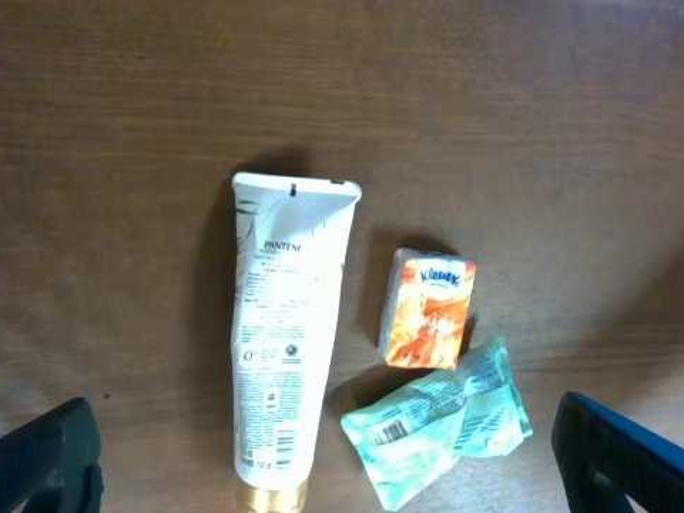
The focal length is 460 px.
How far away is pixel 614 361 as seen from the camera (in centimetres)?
38.5

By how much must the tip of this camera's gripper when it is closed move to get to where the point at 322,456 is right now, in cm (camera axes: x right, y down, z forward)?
(-1.0, 11.2, 24.0)

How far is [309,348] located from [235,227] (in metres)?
0.086

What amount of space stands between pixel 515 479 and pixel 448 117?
0.299 metres

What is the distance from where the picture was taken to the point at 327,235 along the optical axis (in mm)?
263

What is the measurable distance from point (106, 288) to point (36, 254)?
0.137 ft

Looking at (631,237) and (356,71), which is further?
(631,237)

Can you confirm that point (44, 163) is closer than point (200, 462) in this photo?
Yes

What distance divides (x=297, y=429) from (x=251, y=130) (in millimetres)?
181

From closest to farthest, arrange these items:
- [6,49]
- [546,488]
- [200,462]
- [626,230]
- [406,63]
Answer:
[6,49] < [406,63] < [200,462] < [626,230] < [546,488]

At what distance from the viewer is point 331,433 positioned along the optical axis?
0.333 m

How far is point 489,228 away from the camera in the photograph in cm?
32.7

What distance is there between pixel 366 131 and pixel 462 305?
127 mm

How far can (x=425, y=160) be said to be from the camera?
0.303 metres

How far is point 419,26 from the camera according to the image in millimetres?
283

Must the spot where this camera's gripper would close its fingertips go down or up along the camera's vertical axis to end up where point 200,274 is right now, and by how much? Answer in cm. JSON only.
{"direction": "up", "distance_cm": 2.3}

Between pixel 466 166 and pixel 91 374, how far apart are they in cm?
27.5

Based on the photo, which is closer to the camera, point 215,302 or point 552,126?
point 215,302

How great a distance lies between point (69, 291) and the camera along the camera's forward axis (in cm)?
26.6

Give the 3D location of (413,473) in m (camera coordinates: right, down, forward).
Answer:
(0.050, 0.152, 0.323)

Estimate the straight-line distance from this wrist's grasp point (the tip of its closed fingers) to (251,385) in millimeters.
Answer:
185

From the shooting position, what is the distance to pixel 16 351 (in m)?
0.266

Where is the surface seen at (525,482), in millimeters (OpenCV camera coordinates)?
(154, 190, 391)

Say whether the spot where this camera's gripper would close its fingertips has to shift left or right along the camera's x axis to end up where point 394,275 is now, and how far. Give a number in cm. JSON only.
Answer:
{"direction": "right", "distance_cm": 3.8}

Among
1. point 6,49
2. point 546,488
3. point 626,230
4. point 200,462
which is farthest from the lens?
point 546,488

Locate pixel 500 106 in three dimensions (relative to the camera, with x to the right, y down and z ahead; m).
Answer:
(0.105, -0.099, 0.308)

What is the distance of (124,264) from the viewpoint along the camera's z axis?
0.888ft
